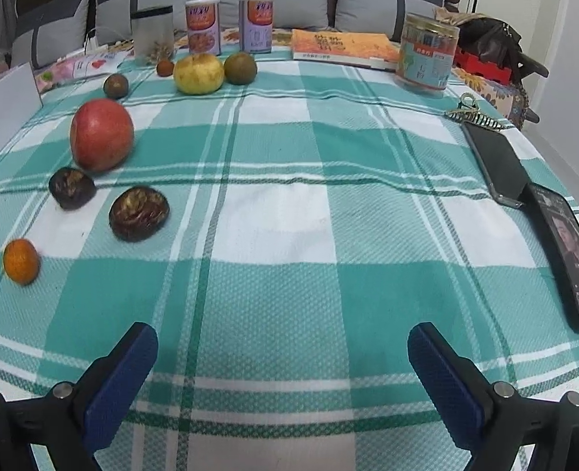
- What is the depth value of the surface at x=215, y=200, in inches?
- ~8.5 in
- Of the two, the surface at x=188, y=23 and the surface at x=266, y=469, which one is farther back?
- the surface at x=188, y=23
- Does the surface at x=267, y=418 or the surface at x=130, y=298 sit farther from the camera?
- the surface at x=130, y=298
